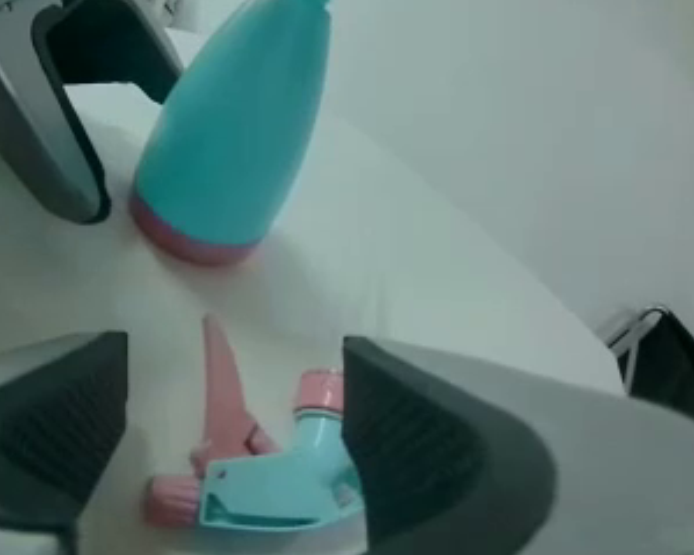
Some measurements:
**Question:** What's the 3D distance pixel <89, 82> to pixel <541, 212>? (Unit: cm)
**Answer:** 118.7 centimetres

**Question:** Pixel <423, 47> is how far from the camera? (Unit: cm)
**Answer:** 96.7 centimetres

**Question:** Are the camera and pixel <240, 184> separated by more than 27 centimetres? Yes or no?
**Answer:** no

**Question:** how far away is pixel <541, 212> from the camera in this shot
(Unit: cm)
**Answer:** 106.7 centimetres

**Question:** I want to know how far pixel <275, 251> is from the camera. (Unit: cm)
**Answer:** 21.5 centimetres

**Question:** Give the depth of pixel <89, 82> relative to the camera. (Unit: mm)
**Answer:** 145 millimetres

